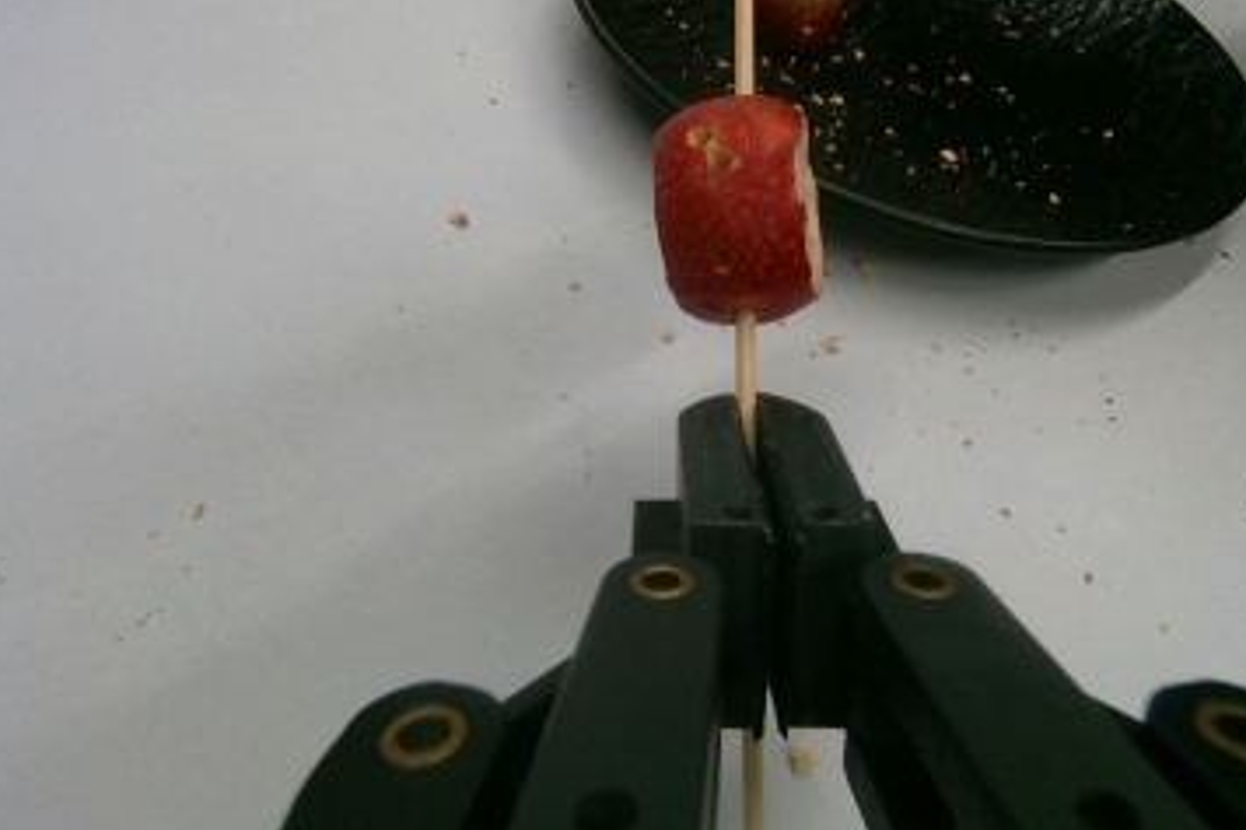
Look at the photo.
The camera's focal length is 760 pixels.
Query: For someone standing in front of the camera and facing it, is the plate @ <1037, 124> to their right or left?
A) right
B) left
Result: B)
Query: Which vertical line of a 3x3 composition grid lies closer to the plate @ <1037, 124>: right or left?
A) right
B) left
Result: A)
